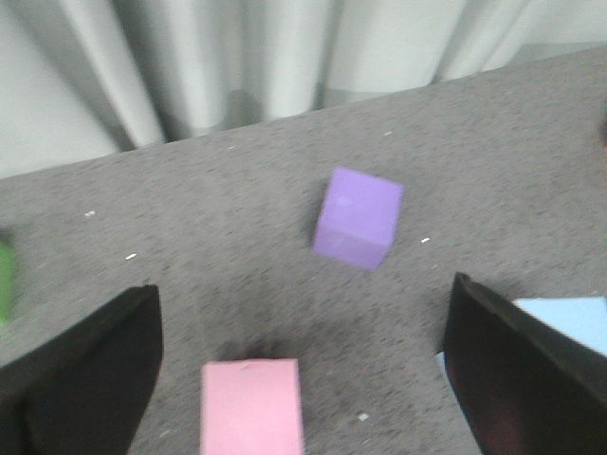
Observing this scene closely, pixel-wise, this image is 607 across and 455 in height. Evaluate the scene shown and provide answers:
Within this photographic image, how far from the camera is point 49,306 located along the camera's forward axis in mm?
378

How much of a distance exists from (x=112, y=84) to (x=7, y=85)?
74mm

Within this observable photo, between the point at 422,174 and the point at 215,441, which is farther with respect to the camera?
the point at 422,174

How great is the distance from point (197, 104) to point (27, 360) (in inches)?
15.91

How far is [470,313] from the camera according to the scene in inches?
3.83

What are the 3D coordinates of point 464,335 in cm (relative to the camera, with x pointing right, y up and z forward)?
(3.4, -2.7, 10.0)

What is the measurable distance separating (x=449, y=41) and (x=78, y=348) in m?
0.486

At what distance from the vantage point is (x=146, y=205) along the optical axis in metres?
0.428

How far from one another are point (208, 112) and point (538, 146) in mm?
353

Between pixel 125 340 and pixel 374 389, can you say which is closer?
pixel 125 340

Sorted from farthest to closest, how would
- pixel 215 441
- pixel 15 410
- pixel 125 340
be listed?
pixel 215 441 → pixel 125 340 → pixel 15 410

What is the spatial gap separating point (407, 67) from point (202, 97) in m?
0.217

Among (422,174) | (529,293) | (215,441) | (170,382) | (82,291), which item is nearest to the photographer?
(215,441)

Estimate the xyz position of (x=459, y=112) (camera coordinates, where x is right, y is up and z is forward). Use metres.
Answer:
(0.172, 0.104, 0.519)

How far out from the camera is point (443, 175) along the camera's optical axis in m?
0.477

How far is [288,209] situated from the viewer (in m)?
0.438

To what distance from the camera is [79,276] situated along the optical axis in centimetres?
39.1

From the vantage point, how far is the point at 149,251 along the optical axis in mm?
407

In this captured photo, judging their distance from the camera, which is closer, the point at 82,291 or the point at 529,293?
the point at 82,291

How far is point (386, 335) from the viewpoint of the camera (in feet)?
1.291

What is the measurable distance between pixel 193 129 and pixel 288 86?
108 millimetres

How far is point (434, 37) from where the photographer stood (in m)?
0.460

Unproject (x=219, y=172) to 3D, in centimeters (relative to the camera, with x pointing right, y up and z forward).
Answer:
(-8.2, 3.2, 45.1)
